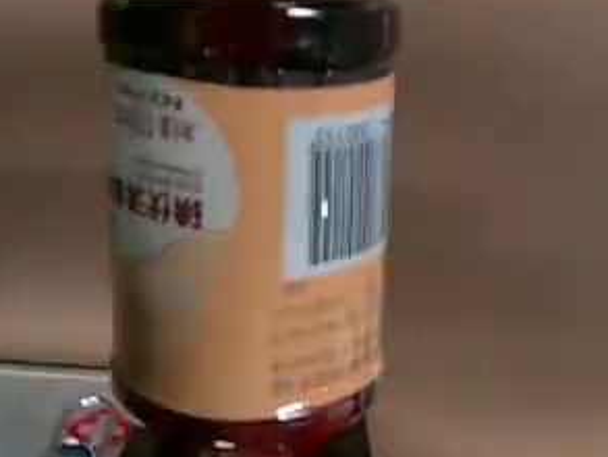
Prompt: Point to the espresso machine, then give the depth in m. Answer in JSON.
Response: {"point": null, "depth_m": null}

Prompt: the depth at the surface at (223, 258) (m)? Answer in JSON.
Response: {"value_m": 0.108}

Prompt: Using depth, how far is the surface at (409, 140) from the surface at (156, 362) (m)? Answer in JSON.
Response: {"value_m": 0.296}

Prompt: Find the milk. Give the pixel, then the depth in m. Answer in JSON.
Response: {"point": null, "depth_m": null}

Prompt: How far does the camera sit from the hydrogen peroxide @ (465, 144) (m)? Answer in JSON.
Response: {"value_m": null}

